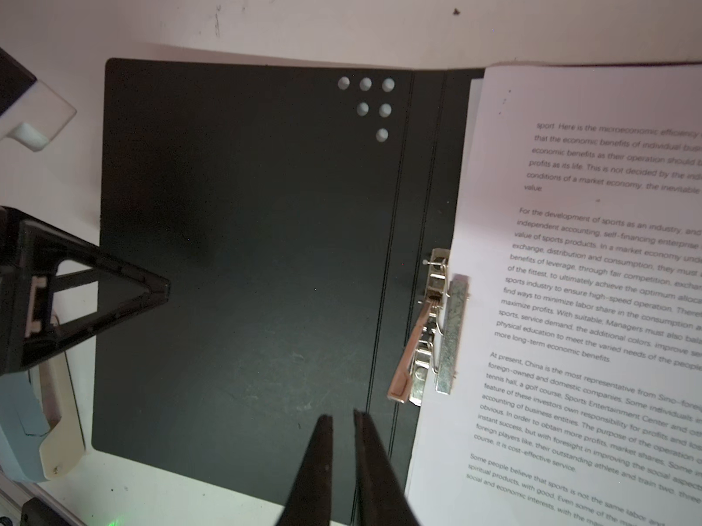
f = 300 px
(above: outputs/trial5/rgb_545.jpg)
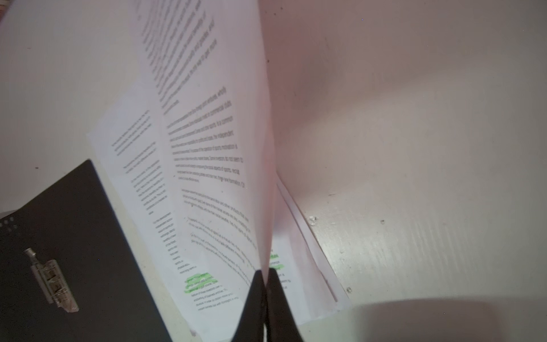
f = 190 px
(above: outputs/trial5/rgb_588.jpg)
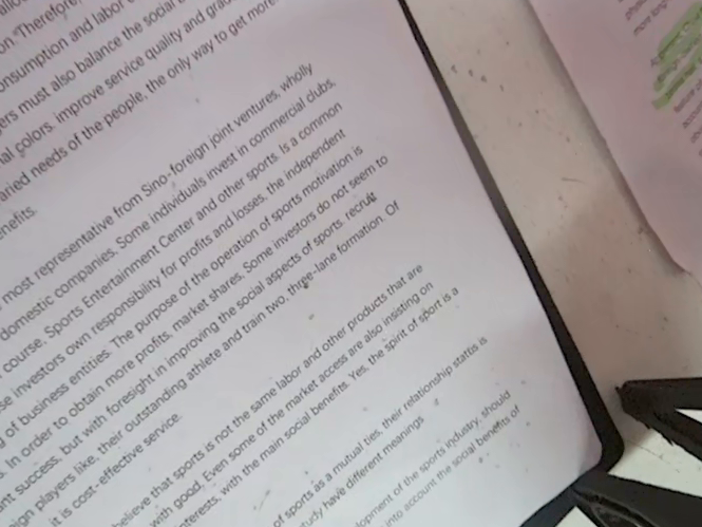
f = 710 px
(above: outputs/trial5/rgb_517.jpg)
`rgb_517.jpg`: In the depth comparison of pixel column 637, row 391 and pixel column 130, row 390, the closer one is pixel column 130, row 390.
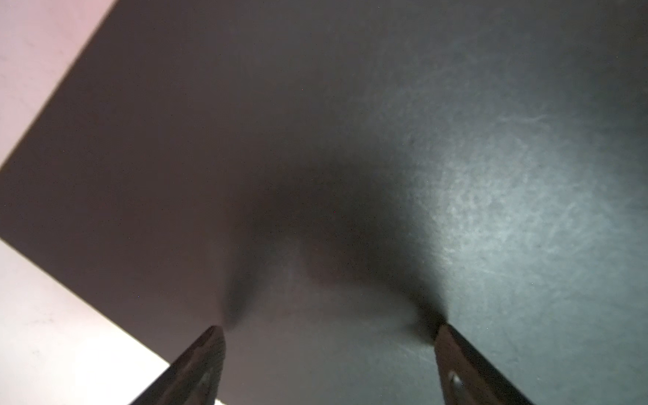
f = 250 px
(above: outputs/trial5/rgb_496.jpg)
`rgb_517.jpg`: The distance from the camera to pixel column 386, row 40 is 21.7 centimetres.
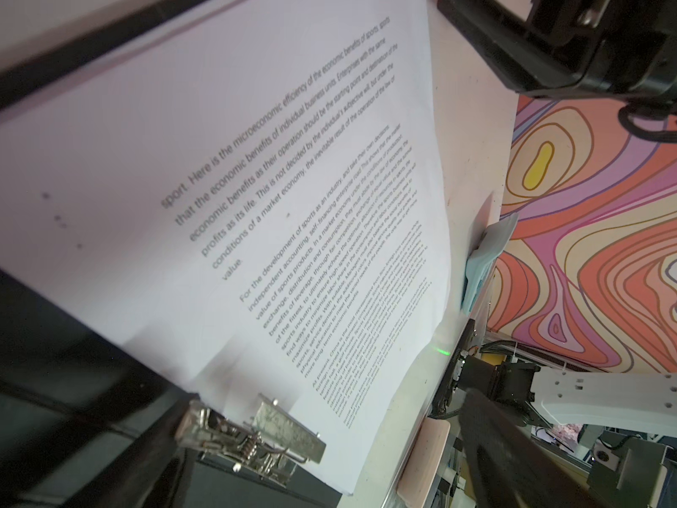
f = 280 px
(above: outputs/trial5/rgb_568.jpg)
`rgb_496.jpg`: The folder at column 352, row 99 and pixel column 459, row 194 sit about 4.3 centimetres from each other.
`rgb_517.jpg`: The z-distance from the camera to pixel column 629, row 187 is 25.8 centimetres.
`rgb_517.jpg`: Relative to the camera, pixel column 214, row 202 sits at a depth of 20.0 centimetres.
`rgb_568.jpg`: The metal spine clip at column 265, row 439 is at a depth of 13.6 centimetres.
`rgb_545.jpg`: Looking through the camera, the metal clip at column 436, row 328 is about 19.6 centimetres away.
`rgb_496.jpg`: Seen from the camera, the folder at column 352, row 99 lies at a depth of 6.9 centimetres.
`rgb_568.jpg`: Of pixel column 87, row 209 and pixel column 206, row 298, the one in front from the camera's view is pixel column 87, row 209.
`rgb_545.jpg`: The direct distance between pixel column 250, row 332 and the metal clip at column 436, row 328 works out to 14.4 centimetres.
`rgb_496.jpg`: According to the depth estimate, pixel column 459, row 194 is 7.7 centimetres from the camera.
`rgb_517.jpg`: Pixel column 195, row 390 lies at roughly 20.1 centimetres from the camera.
